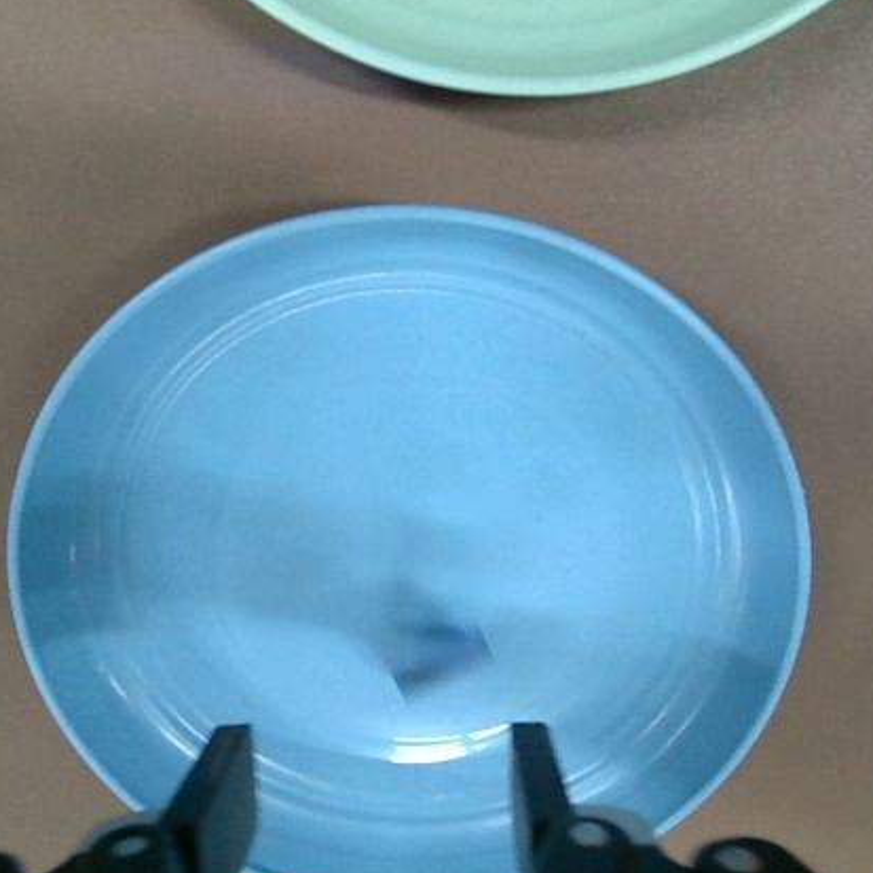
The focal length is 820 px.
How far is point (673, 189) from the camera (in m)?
0.19
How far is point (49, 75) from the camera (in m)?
0.19
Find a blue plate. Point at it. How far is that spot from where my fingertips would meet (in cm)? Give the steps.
Where the fingertips would meet: pixel (382, 759), depth ~ 16.4 cm
Blue plate: pixel (400, 480), depth ~ 21.4 cm
Ahead = object depth - fingertip depth = 21.4 - 16.4 = 5.0 cm
Right of the fingertips ~ 0.2 cm
Down from the fingertips ~ -5.5 cm
Total distance = sqrt(ahead**2 + right**2 + down**2) = sqrt(5.0**2 + 0.2**2 + (-5.5)**2) = 7.4 cm
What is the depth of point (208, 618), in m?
0.23
